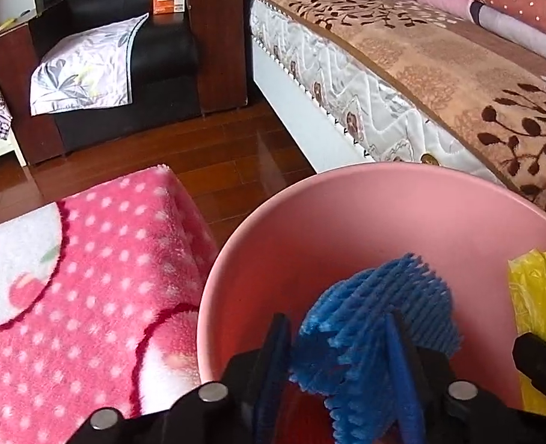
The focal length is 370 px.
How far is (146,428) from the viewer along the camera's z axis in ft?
0.25

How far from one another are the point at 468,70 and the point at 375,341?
1.427ft

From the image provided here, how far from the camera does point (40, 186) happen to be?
115.8 cm

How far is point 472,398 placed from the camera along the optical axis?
0.07 m

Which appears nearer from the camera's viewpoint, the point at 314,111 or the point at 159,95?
the point at 314,111

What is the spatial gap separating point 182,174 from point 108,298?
94.7 centimetres

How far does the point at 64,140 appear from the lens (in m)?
1.20

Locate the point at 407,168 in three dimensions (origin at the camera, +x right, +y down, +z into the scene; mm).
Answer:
(85, -35, 226)

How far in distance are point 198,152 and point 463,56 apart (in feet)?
2.98

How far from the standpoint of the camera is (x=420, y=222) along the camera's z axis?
23.8cm

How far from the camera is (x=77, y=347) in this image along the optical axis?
185mm

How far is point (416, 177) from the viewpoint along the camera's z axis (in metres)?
0.23

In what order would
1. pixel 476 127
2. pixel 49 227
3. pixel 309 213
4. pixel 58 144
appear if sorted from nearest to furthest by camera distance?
1. pixel 309 213
2. pixel 49 227
3. pixel 476 127
4. pixel 58 144

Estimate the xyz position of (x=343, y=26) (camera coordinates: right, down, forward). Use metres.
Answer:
(0.114, -0.354, 0.594)

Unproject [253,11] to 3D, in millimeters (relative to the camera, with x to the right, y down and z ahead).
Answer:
(-93, -705, 1108)

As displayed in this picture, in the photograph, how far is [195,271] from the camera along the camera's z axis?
0.752 ft

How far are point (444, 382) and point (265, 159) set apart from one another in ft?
3.59

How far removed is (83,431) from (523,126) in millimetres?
415

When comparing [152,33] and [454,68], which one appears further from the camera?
[152,33]

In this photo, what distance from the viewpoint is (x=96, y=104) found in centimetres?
110.6

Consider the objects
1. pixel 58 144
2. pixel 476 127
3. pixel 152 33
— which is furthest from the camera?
pixel 58 144

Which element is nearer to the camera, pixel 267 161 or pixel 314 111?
pixel 314 111

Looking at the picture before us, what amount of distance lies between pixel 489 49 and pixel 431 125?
193 mm
